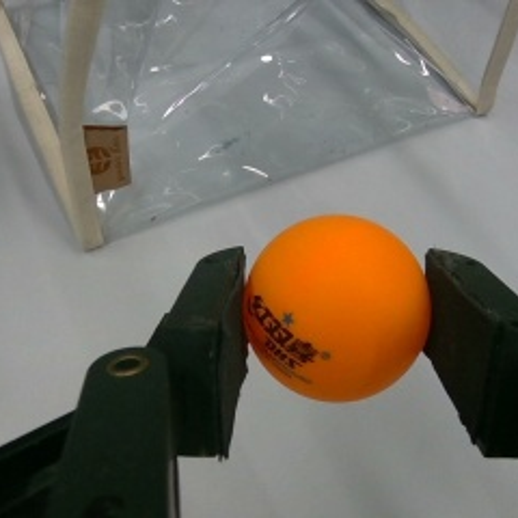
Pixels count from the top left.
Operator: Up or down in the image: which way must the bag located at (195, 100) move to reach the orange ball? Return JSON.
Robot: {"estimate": "down"}
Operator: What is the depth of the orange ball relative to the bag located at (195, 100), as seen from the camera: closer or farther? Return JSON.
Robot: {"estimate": "closer"}
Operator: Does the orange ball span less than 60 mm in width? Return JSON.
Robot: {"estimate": true}
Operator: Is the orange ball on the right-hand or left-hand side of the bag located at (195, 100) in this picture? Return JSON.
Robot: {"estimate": "right"}
